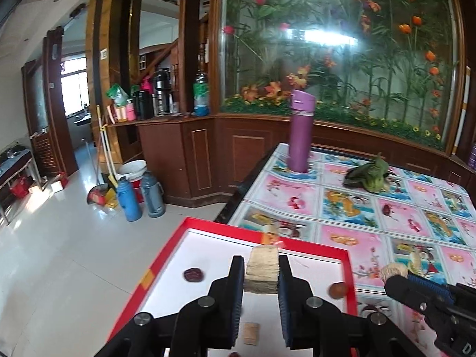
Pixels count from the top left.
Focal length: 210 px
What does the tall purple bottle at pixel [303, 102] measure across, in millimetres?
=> approx. 54 millimetres
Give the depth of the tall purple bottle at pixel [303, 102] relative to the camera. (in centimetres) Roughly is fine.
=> approx. 46 centimetres
